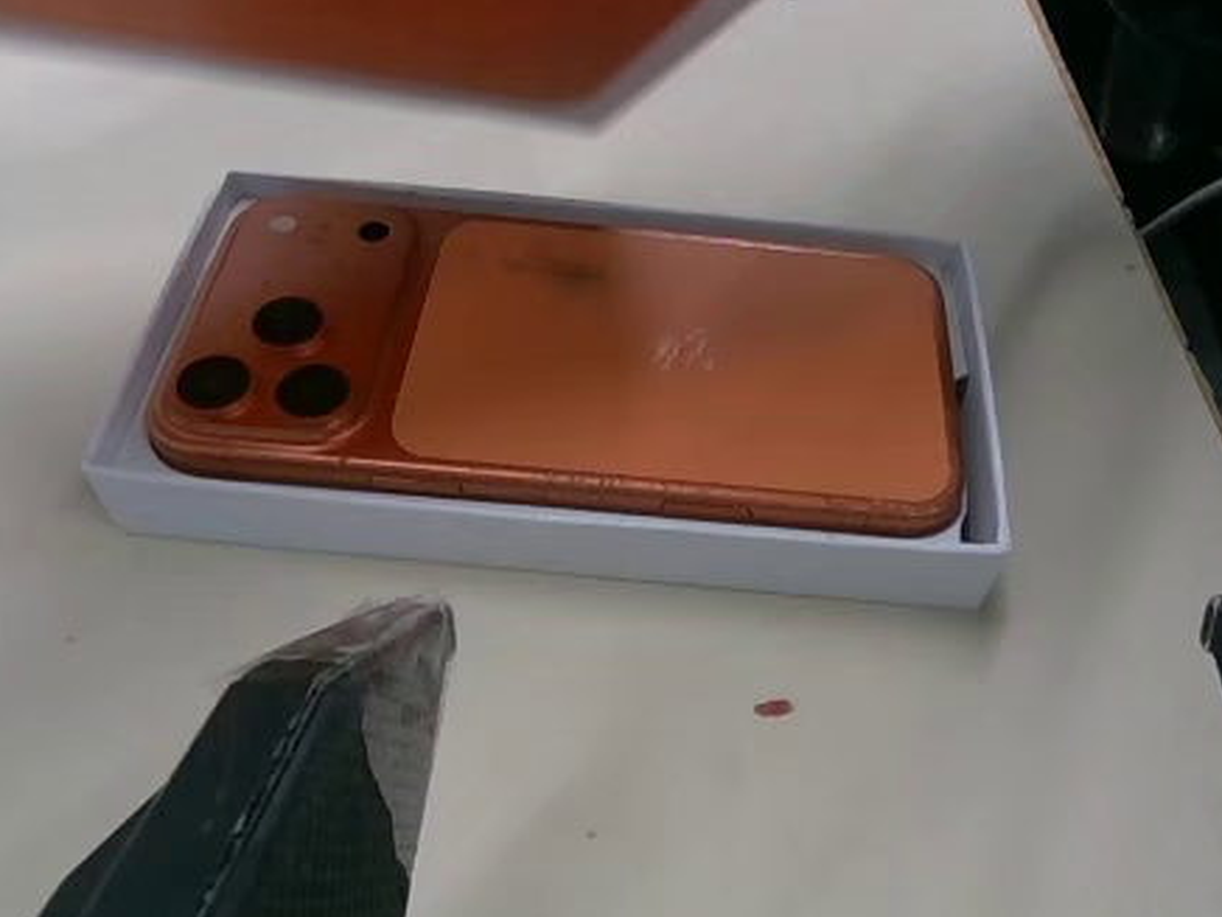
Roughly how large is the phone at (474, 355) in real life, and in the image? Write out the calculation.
Physical size ~ 15.4 cm
Edges: (184, 329), (955, 398)
Size in pixels = sqrt((955 - 184)**2 + (398 - 329)**2) = 774 px
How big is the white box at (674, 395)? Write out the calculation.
Physical size ~ 17.3 cm
Edges: (137, 347), (997, 425)
Size in pixels = sqrt((997 - 137)**2 + (425 - 347)**2) = 864 px
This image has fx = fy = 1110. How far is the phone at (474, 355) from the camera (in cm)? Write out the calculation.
Distance from the camera = focal length * physical size / size in pixels = 1110 * 15.4 / 774 = 22.1 cm
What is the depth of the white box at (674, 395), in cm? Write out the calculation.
Distance from the camera = focal length * physical size / size in pixels = 1110 * 17.3 / 864 = 22.2 cm
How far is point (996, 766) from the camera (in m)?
0.209
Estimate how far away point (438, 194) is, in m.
0.247
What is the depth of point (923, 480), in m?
0.210
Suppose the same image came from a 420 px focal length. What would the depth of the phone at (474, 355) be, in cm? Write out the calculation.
Distance from the camera = focal length * physical size / size in pixels = 420 * 15.4 / 774 = 8.4 cm
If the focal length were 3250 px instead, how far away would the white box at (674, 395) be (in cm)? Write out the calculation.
Distance from the camera = focal length * physical size / size in pixels = 3250 * 17.3 / 864 = 65.1 cm
